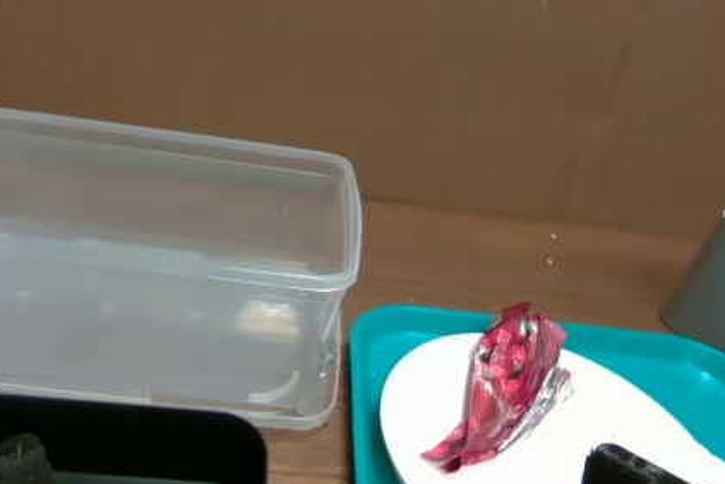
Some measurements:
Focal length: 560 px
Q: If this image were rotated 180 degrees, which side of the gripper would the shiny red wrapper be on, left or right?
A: left
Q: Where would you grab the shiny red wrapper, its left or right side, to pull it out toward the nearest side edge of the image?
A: right
